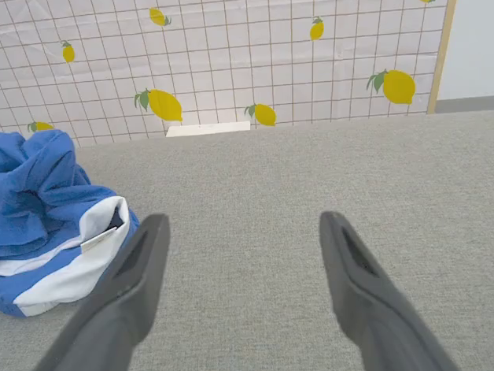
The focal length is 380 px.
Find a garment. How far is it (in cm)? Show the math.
Position in the image: (16, 219)
Edge pixels: (2, 132), (34, 316)
Size in pixels = sqrt((34 - 2)**2 + (316 - 132)**2) = 187 px
Real size ~ 14.6 cm
Depth = focal length * real size / size in pixels = 380 * 14.6 / 187 = 29.7 cm
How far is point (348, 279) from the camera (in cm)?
8.5
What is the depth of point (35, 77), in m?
0.950
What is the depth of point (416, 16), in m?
0.839
